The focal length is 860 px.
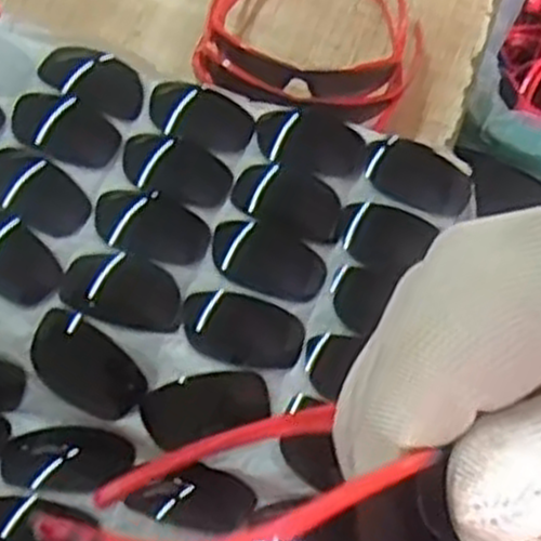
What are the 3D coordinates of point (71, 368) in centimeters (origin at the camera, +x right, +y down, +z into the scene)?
(-9.4, 4.6, 41.0)

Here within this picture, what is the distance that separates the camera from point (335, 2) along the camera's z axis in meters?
0.620

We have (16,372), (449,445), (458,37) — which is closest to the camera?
(449,445)

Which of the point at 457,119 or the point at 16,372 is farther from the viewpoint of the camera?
the point at 457,119

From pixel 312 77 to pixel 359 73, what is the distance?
0.030 m

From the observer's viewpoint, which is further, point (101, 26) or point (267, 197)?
point (101, 26)

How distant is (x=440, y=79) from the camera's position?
0.587 m

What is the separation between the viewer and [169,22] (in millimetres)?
605

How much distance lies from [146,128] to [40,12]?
23.8 cm

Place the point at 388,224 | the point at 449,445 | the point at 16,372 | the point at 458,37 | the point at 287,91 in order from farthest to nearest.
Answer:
the point at 458,37
the point at 287,91
the point at 388,224
the point at 16,372
the point at 449,445

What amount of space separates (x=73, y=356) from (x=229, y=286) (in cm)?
8.4

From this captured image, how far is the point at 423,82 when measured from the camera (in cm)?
58.0

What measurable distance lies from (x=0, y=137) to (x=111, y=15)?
0.225 meters

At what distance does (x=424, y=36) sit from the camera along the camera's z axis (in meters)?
0.603

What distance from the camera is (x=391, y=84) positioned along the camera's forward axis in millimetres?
547

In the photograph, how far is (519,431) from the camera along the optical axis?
0.531 feet

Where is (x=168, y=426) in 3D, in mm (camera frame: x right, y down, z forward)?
(-45, 69, 381)

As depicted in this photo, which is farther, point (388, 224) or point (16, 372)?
point (388, 224)

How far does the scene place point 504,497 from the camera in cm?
15.5

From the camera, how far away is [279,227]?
1.462 feet

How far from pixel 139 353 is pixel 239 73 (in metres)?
0.219

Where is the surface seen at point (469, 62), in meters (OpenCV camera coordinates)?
(0.139, -0.146, 0.598)

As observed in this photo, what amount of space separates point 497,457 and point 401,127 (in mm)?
435
